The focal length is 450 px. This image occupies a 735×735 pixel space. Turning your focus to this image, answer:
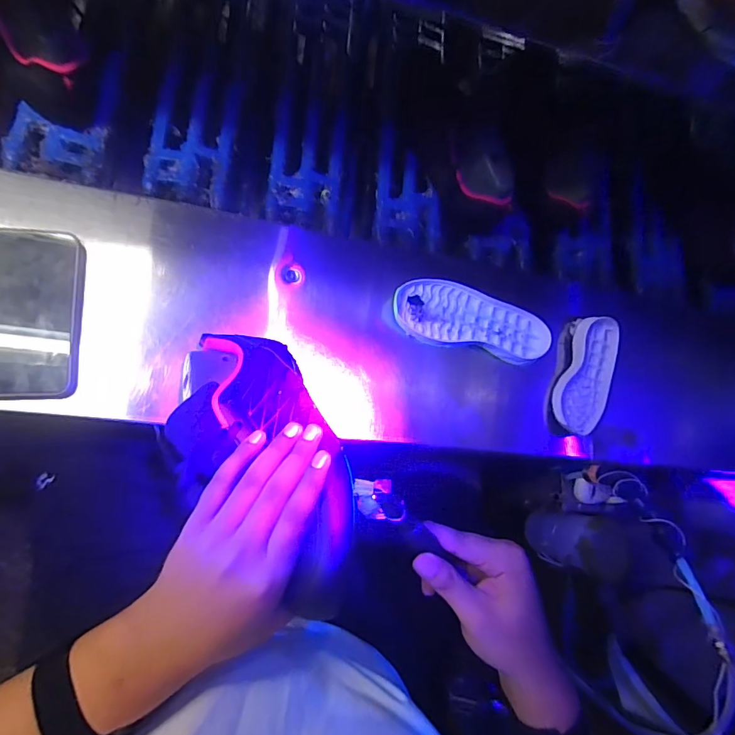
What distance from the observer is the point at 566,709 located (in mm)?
333

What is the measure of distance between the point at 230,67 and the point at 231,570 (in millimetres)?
620

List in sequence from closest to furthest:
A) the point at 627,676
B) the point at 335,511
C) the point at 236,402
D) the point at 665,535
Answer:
the point at 335,511 → the point at 236,402 → the point at 665,535 → the point at 627,676

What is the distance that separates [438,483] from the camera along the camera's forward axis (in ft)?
2.365

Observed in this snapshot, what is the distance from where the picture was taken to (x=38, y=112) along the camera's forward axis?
516 millimetres

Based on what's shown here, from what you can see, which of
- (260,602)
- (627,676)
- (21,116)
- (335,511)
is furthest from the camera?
(627,676)

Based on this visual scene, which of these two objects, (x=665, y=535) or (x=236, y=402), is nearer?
(x=236, y=402)

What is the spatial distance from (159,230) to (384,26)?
479mm

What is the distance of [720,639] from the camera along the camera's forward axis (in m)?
0.378

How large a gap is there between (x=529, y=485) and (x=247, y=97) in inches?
26.39

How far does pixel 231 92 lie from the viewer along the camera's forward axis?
23.03 inches

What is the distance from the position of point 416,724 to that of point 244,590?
0.725 feet

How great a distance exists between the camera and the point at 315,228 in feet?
1.874

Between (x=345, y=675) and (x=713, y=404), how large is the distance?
111.3 centimetres

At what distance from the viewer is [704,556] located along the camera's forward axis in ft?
2.383

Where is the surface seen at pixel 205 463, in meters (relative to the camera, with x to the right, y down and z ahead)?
(-0.119, 0.070, 0.327)

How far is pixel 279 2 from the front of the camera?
2.074ft

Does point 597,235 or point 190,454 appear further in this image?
point 597,235

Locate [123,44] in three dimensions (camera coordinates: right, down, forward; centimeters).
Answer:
(-30.6, -40.6, 55.9)

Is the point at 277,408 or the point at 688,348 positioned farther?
the point at 688,348

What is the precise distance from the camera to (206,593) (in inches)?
10.85

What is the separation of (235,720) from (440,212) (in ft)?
1.950

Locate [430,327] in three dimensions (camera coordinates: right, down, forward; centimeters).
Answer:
(7.5, -4.8, 53.5)
